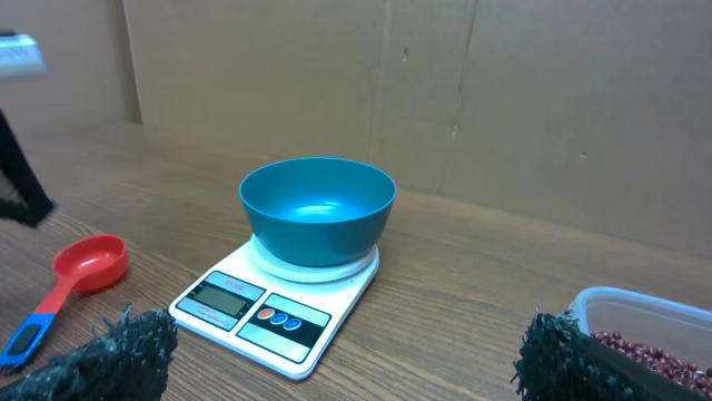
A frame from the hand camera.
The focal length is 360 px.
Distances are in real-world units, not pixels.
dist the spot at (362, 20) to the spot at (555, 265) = 0.475 metres.
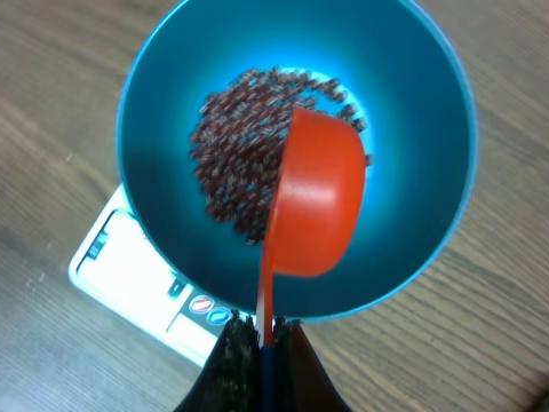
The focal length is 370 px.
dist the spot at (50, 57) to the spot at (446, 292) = 0.338 metres.
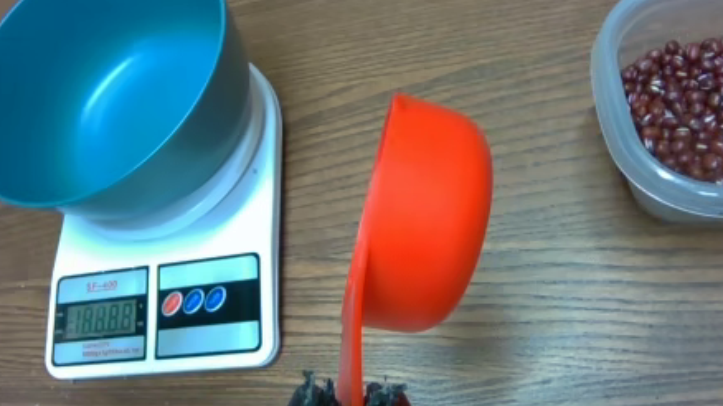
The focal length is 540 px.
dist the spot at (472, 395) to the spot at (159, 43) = 0.295 metres.
